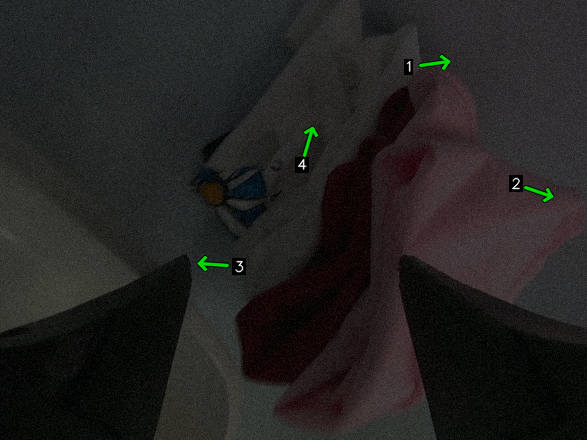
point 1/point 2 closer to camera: Point 2.
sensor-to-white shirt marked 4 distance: 23 cm.
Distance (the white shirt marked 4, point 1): 19 cm.
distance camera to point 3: 24 cm.
